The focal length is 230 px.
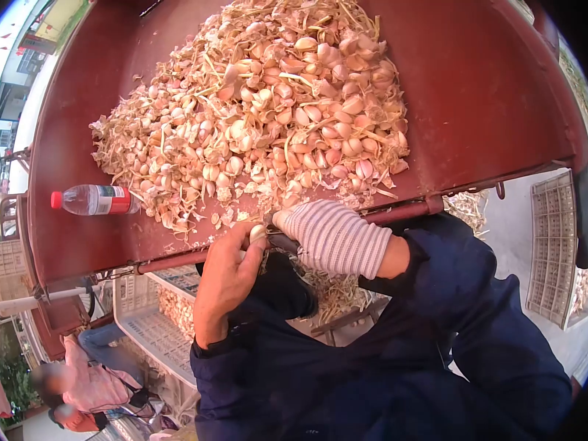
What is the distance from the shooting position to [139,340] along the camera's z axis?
66.8 cm

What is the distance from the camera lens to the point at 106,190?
34.0 cm

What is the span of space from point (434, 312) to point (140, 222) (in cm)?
58.1

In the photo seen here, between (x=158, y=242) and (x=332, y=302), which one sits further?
(x=332, y=302)

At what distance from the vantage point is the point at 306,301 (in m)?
0.673

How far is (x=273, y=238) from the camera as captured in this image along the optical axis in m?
0.276

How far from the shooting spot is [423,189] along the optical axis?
0.286m

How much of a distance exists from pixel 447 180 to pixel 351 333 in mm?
649

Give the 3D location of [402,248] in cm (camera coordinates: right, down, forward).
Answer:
(11.7, 2.9, 22.4)

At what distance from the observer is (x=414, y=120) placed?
0.885 feet

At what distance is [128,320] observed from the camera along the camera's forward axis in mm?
735

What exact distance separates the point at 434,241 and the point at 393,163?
0.394 ft

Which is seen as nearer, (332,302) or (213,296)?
(213,296)

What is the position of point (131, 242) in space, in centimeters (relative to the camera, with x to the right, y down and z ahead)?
(-39.3, 5.1, 44.4)

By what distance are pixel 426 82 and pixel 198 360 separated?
41.4 centimetres

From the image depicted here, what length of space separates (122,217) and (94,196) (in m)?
0.136

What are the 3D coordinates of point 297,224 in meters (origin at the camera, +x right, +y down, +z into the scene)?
(0.004, 0.004, 0.233)

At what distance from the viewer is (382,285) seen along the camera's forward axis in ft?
0.836

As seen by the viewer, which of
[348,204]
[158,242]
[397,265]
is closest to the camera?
[397,265]

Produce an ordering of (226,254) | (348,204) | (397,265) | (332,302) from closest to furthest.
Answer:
(397,265)
(226,254)
(348,204)
(332,302)

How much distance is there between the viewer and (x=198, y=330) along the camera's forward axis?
22.4 cm

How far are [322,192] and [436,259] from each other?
18.6 centimetres

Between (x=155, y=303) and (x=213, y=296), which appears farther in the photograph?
(x=155, y=303)
